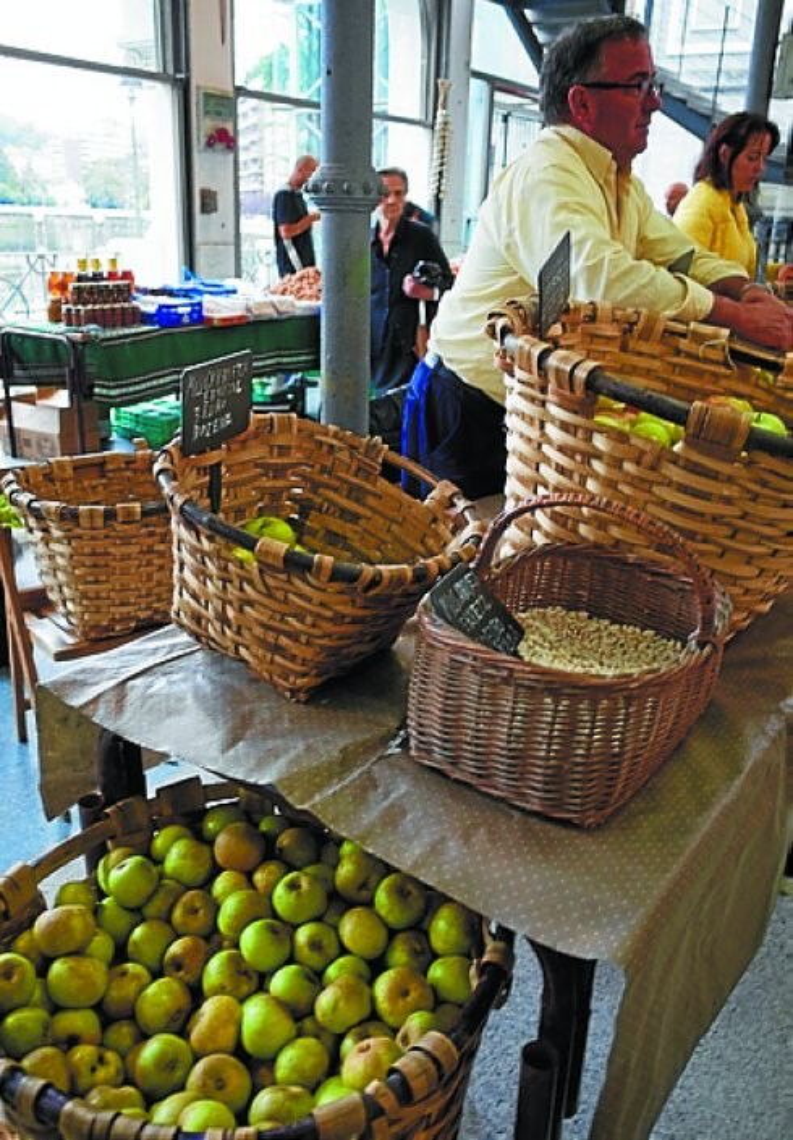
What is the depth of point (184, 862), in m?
1.160
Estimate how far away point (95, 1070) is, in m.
0.953
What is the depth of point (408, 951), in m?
1.058
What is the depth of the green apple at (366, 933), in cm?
106.5
